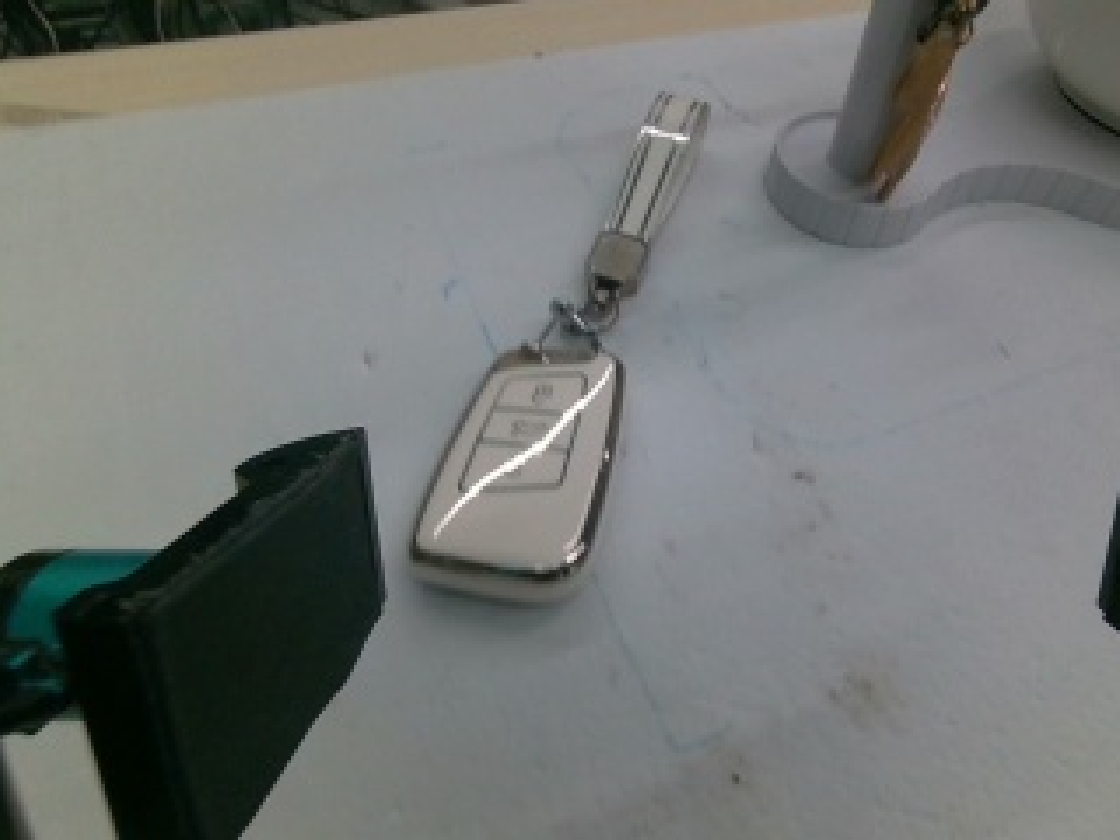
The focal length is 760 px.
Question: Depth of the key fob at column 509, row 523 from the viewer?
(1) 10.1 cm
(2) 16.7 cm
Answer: (2) 16.7 cm

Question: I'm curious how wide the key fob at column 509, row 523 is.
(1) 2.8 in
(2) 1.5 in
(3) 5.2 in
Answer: (2) 1.5 in

